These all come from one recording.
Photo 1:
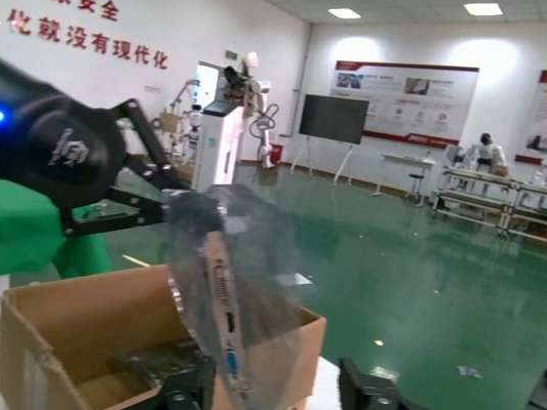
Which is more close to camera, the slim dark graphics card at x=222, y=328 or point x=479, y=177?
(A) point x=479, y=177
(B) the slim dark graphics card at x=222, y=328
(B)
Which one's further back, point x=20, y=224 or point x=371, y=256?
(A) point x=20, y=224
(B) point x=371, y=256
(B)
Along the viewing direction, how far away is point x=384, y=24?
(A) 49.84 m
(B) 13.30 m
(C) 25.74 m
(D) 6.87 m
(D)
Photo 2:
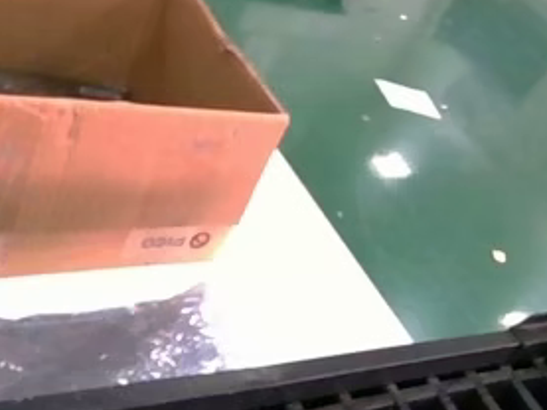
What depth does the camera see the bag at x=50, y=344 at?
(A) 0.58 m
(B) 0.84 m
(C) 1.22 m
(A)
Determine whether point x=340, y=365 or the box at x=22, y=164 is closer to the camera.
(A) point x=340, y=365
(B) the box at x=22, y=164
(A)
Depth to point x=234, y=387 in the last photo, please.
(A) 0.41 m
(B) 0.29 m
(A)
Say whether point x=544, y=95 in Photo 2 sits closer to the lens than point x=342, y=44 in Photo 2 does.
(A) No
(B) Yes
(A)
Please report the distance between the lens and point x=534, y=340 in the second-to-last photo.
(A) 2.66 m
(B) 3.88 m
(A)
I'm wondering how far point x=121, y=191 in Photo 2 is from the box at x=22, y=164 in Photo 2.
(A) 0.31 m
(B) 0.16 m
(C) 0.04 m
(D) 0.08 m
(D)
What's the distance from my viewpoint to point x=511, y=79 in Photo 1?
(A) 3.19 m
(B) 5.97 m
(B)
